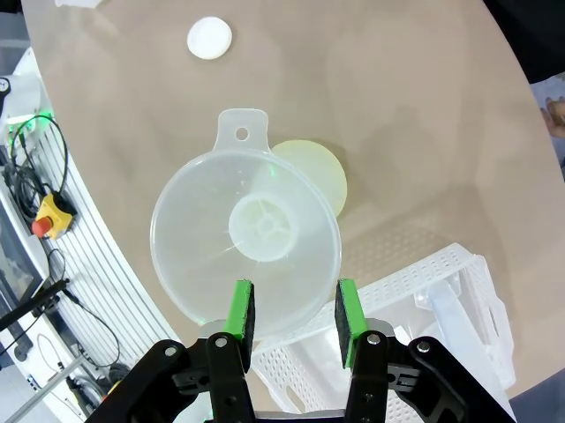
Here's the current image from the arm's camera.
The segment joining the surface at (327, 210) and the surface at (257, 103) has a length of 24.0 cm.
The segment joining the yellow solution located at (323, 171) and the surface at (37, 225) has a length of 60.1 cm.
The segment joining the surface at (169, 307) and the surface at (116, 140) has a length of 25.8 cm.
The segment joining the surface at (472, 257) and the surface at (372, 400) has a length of 25.8 cm.
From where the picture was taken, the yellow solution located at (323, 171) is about 34.5 cm away.
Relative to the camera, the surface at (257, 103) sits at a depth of 34.8 cm.
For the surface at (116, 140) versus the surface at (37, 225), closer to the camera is the surface at (116, 140).
